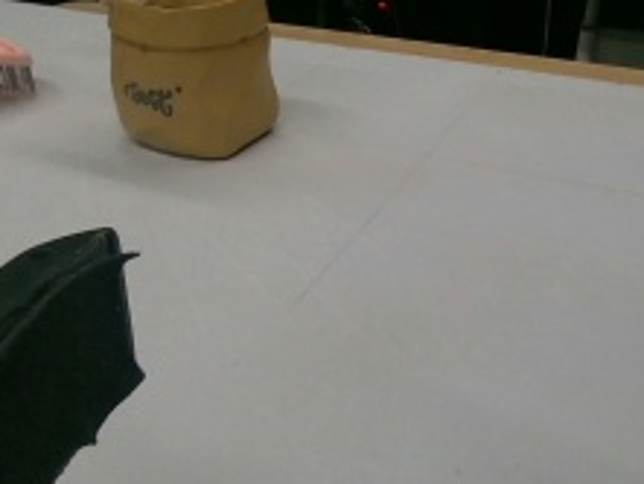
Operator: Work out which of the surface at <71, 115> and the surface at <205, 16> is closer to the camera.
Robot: The surface at <205, 16>
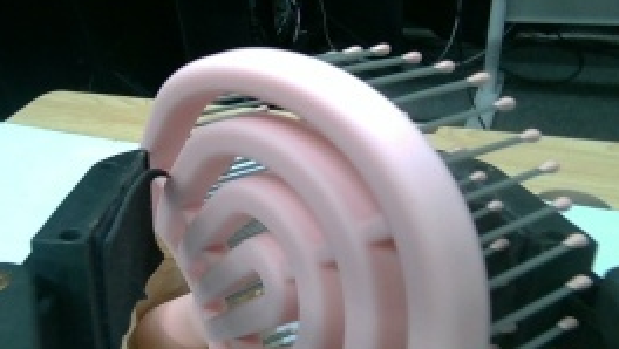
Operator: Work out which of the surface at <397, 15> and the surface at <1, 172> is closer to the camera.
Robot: The surface at <1, 172>
